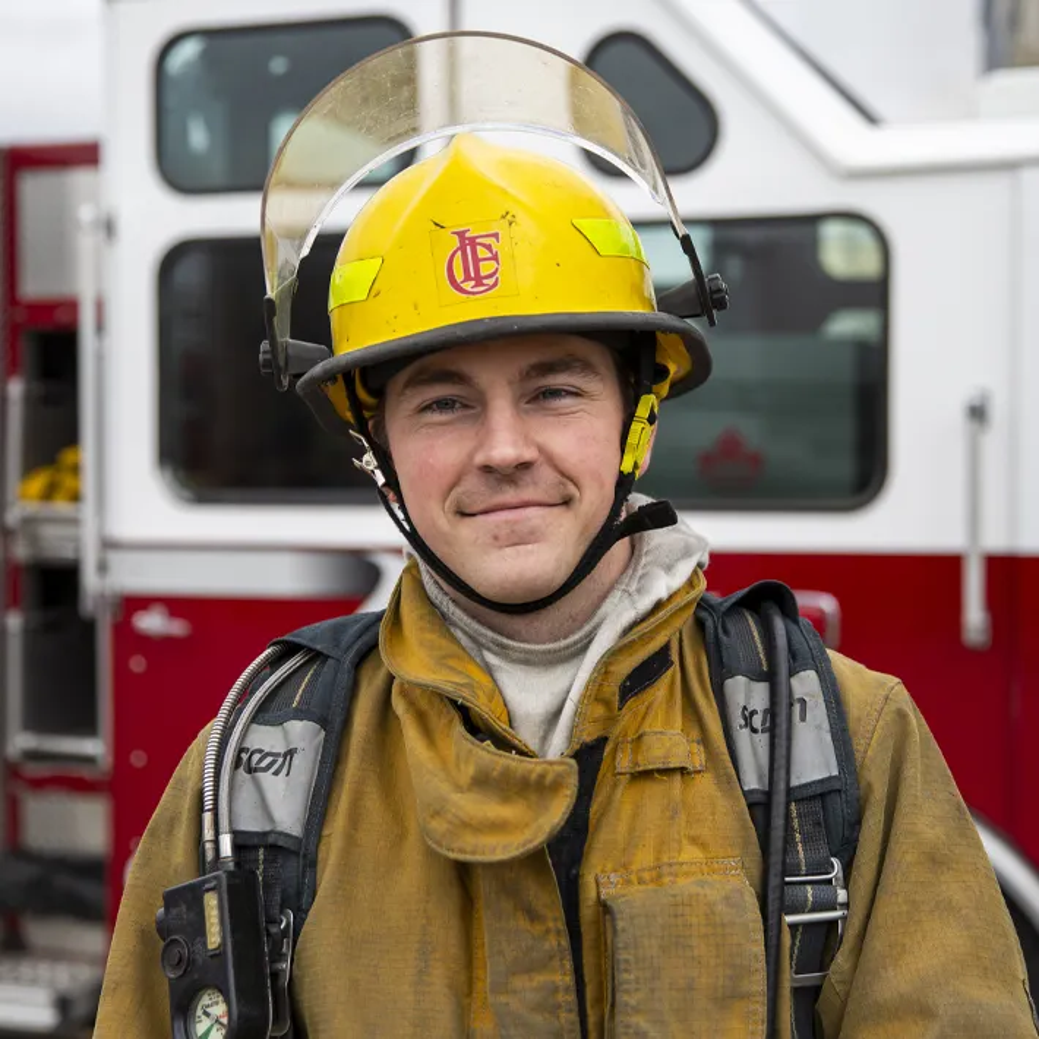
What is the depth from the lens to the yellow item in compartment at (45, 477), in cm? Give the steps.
Edge pixels: (19, 484), (81, 484)
Real span across the view: about 19.6 cm
Span in the image = 81 - 19 = 62 px
Focal length: about 1350 px
Depth = focal length * real span / span in the image = 1350 * 19.6 / 62 = 426.8 cm
